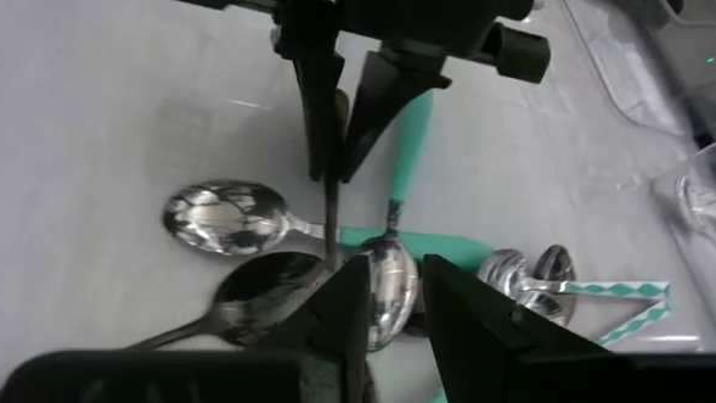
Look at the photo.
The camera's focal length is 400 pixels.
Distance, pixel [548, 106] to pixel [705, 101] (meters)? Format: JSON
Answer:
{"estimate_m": 0.284}
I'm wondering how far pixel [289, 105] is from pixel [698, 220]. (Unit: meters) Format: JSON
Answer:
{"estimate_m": 0.382}
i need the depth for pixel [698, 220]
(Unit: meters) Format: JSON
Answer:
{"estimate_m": 0.360}
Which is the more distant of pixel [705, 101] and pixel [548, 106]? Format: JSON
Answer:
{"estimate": "pixel [705, 101]"}
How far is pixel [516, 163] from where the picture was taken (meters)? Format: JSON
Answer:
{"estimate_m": 0.306}
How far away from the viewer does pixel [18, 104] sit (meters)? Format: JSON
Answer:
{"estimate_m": 0.177}
